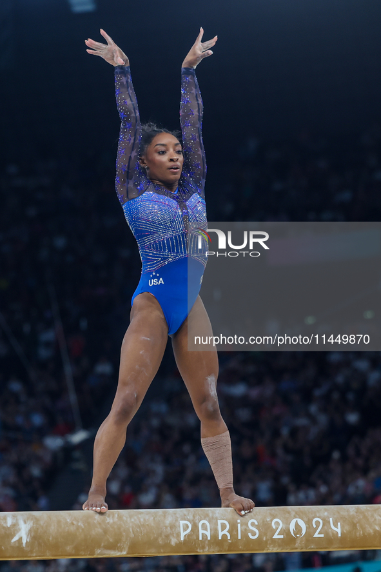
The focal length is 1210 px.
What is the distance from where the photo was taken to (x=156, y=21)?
20.0 metres

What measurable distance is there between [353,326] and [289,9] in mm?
5206

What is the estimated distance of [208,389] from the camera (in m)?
7.21

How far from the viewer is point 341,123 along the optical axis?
20.0 m

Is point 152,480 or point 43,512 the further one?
point 152,480

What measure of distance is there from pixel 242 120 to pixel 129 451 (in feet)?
21.5

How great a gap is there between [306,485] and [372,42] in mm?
8188

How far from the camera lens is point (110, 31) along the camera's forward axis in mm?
19406

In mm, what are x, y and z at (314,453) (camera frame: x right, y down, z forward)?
(1590, 2142, 15469)

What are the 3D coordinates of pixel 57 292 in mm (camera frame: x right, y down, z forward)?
(-2050, 100, 18687)

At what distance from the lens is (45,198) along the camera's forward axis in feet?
65.6

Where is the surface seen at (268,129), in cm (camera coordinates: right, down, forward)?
(131, -262, 2028)

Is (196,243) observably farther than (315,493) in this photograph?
No

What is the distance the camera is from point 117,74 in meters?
7.48

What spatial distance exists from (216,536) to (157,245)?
1838mm

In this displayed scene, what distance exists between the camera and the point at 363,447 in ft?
51.0

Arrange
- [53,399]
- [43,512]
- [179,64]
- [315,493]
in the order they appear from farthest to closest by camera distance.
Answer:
[179,64] > [53,399] > [315,493] > [43,512]

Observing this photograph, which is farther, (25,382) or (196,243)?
(25,382)

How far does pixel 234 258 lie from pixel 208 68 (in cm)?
1026

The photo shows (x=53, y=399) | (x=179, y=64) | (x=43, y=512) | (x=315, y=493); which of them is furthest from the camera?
(x=179, y=64)

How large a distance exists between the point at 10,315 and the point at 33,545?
12.2 m

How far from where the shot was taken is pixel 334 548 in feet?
22.2

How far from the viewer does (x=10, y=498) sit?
50.6 feet
